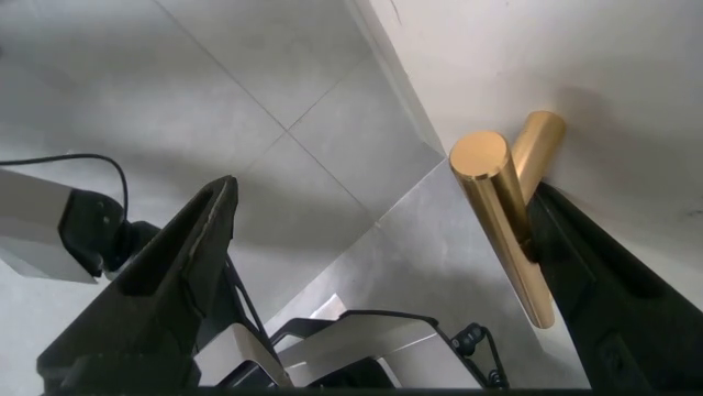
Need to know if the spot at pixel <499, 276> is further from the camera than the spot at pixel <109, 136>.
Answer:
Yes
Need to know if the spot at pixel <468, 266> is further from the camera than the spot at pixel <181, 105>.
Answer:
Yes
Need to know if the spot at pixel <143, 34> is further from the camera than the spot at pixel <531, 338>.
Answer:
No
